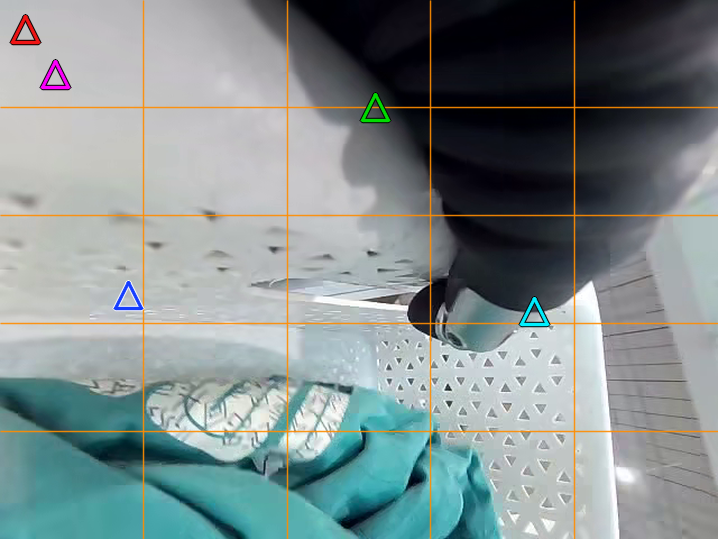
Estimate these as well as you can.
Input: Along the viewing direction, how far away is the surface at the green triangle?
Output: Roughly 5.1 cm from the viewpoint.
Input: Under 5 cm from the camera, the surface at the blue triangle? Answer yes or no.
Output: no
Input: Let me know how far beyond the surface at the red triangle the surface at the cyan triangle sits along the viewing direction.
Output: By about 4.7 cm.
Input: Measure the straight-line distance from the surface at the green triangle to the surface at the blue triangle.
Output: 11.1 cm or so.
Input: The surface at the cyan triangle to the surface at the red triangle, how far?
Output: 9.3 cm
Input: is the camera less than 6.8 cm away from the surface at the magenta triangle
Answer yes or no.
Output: yes
